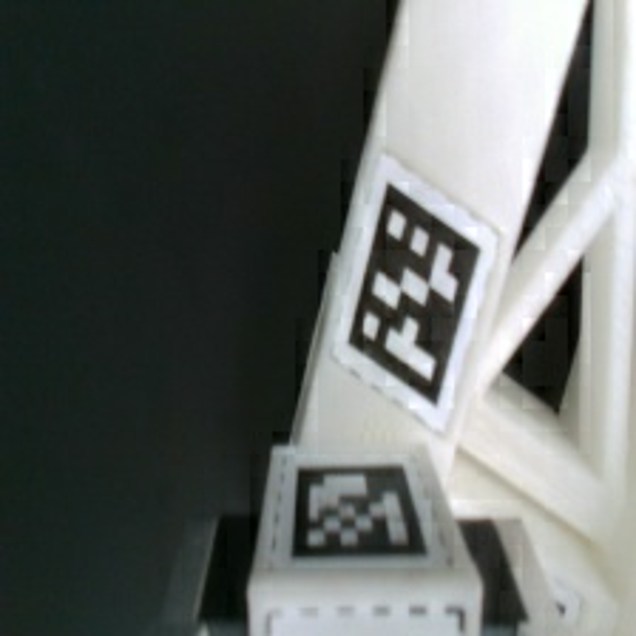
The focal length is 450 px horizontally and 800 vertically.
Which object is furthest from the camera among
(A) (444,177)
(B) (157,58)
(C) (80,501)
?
(C) (80,501)

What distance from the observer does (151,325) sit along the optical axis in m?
0.20

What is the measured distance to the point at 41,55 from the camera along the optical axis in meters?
0.19

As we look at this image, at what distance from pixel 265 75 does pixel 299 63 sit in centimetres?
1.4

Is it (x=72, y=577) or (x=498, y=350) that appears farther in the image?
(x=72, y=577)

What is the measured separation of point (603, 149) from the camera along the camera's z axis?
0.328 feet

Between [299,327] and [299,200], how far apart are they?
0.03 meters

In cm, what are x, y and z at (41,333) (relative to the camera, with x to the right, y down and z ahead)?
(-12.7, 0.5, 20.3)

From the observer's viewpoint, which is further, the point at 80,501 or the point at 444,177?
the point at 80,501

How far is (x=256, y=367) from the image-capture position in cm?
19.9

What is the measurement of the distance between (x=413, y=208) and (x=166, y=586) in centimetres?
18.0

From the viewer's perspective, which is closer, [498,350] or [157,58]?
[498,350]

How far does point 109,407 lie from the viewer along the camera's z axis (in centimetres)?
20.6

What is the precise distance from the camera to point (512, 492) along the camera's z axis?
0.11 meters

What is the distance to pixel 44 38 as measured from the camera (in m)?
0.19

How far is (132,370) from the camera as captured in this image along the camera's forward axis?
20.3cm

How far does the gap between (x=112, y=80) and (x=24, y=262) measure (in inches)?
2.47

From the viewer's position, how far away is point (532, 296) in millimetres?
100

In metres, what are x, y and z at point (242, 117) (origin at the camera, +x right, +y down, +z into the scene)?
(-0.033, -0.045, 0.185)

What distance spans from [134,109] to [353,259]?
13.6cm

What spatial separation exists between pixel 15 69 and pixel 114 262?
0.196ft

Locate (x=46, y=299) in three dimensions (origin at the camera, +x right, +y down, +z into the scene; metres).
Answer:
(-0.123, -0.003, 0.201)

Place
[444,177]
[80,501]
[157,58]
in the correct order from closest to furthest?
[444,177] < [157,58] < [80,501]
